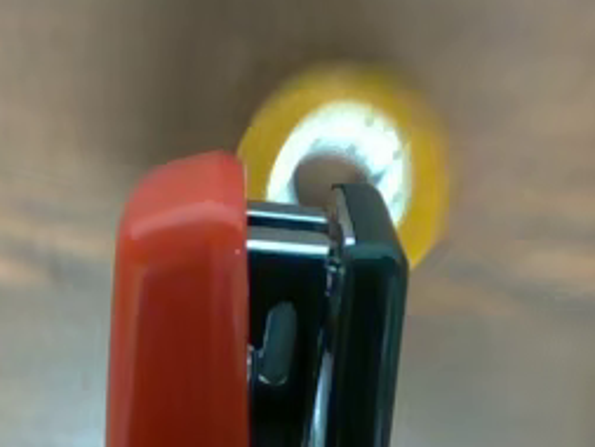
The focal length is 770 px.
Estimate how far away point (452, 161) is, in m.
0.20
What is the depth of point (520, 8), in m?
0.20
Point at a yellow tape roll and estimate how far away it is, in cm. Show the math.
Location: (342, 114)
Endpoints: (260, 110), (448, 189)
Size in pixels = sqrt((448 - 260)^2 + (189 - 110)^2) = 204 px
Actual size: about 5.4 cm
Depth = focal length * actual size / size in pixels = 770 * 5.4 / 204 = 20.4 cm
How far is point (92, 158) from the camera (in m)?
0.21
